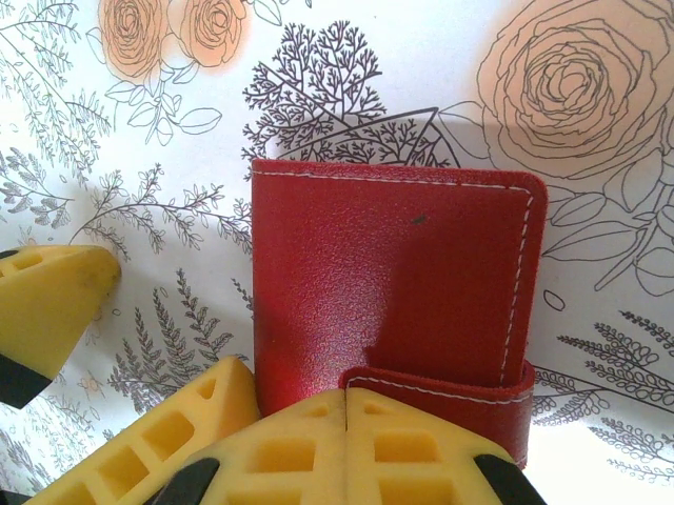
### need distance the surface at [332, 259] to the surface at [645, 100]
(in inches)
About 3 inches.

### Report the depth value at the surface at [95, 153]. (in inches)
About 7 inches.

### How far does the surface at [645, 100] lie from the point of view of this shot (inches)?
About 3 inches.

### What is the distance between the surface at [37, 173] and the surface at [549, 160], measured point to point (inches)?
About 9 inches.

### Quick one: how much further out is the surface at [37, 173] than the surface at [230, 385] (inches)?
About 4 inches.

### Between the surface at [85, 343] and the surface at [95, 153], what's the distance (inches)?
About 4 inches.

### nearer the camera? the surface at [85, 343] or the surface at [549, 160]
The surface at [549, 160].

